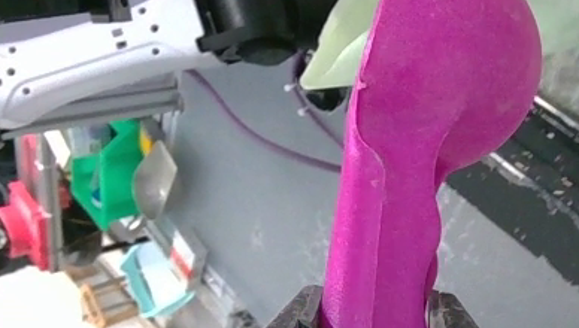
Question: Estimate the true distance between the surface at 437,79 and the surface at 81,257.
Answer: About 171.8 centimeters.

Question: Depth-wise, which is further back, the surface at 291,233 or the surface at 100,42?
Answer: The surface at 291,233.

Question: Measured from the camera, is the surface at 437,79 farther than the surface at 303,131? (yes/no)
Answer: No.

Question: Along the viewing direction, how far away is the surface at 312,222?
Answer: About 75.6 centimeters.

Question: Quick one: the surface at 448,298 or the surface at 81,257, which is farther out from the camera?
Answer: The surface at 81,257.

